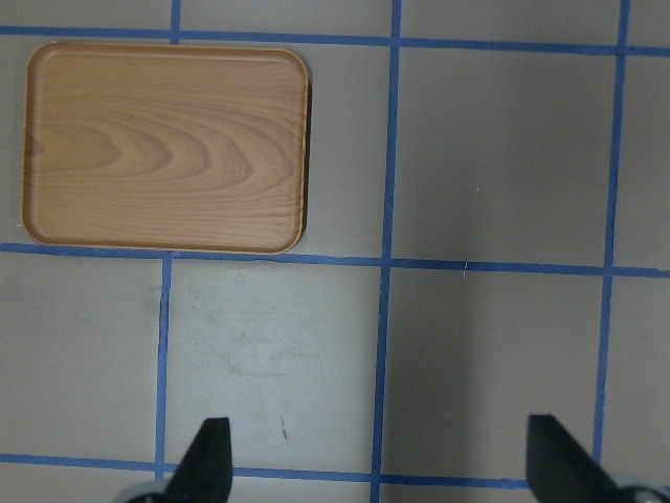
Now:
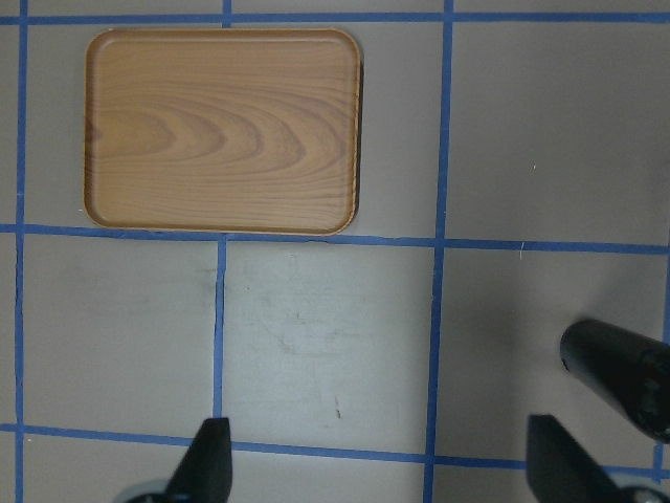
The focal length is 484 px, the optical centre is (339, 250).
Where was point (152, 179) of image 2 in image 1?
[95, 195]
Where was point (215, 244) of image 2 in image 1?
[159, 262]
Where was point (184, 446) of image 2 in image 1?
[126, 470]
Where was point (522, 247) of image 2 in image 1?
[466, 268]
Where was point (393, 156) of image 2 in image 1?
[340, 176]
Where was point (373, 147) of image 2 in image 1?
[321, 167]
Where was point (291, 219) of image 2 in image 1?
[238, 237]
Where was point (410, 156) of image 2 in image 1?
[358, 177]
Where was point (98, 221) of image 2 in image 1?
[37, 238]
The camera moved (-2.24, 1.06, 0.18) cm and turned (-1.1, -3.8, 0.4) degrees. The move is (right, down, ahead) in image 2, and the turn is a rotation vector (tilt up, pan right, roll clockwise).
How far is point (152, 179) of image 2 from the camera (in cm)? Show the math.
Match in image 1: (95, 195)
Lens distortion: small
With the camera's turn undone = (95, 195) rotated by (1.1, 3.8, -0.4) degrees = (133, 189)
Disparity in x = 133 - 152 = -19 px
Pixels from centre = 133 - 339 = -206 px
Depth = (focal length · move right - pixels from centre · move ahead) / disparity = (484 · (-2.24) - (-206) · 0.18) / (-19) = (-1084.16 - (-37.08)) / (-19) = -1047.08 / (-19) = 55.1 cm
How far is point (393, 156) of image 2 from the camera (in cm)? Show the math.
Match in image 1: (340, 176)
Lens distortion: small
With the camera's turn undone = (340, 176) rotated by (1.1, 3.8, -0.4) degrees = (372, 166)
Disparity in x = 372 - 393 = -21 px
Pixels from centre = 372 - 339 = 33 px
Depth = (focal length · move right - pixels from centre · move ahead) / disparity = (484 · (-2.24) - 33 · 0.18) / (-21) = (-1084.16 - 5.94) / (-21) = -1090.1 / (-21) = 51.9 cm
